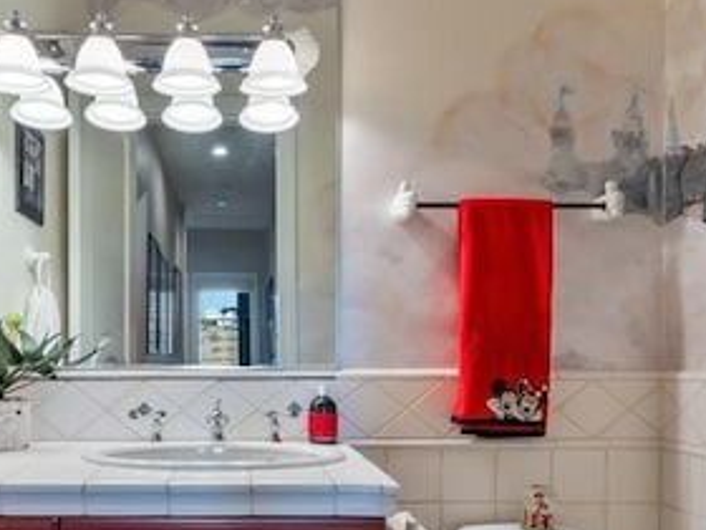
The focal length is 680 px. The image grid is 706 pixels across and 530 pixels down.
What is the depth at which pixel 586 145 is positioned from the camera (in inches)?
81.3

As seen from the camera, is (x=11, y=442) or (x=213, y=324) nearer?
(x=11, y=442)

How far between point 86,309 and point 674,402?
5.24 ft

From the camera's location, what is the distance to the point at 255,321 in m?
1.84

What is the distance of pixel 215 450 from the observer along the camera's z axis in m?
1.62

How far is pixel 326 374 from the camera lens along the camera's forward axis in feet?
6.04

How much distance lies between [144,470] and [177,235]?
753 millimetres

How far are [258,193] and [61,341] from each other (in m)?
0.67

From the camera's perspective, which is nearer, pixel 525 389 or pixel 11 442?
pixel 11 442

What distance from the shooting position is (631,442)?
1.96 metres

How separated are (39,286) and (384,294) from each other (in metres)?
0.94

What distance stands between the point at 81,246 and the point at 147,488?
0.90 m

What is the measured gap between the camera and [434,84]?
2011mm

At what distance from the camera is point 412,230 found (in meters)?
1.95

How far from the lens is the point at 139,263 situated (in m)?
1.81

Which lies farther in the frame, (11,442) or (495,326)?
(495,326)

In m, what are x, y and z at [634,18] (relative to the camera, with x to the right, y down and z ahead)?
(0.74, -0.65, 2.14)

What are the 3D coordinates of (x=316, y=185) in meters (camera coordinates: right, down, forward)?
(-0.11, -0.21, 1.93)

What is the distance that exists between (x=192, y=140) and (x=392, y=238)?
0.61 meters

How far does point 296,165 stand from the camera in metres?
1.92

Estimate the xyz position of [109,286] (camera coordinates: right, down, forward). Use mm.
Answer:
(-668, 59, 1790)
